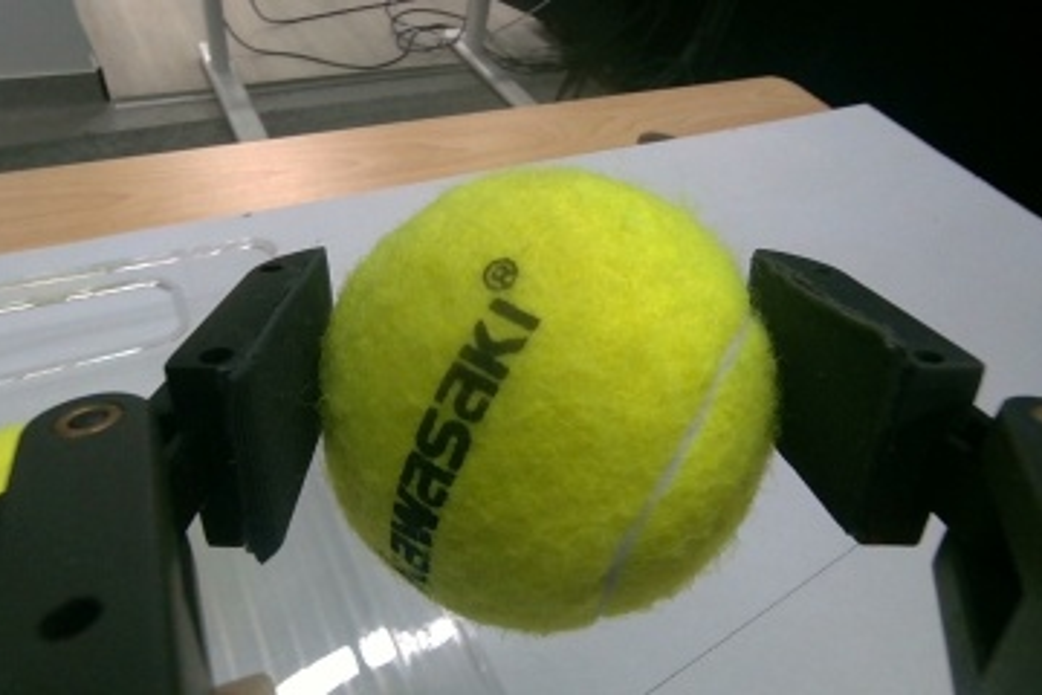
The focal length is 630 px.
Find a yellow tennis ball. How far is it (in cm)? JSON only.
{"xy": [545, 395], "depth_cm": 6.1}
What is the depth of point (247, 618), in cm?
21.1
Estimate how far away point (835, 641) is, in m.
0.25
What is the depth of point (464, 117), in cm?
50.5
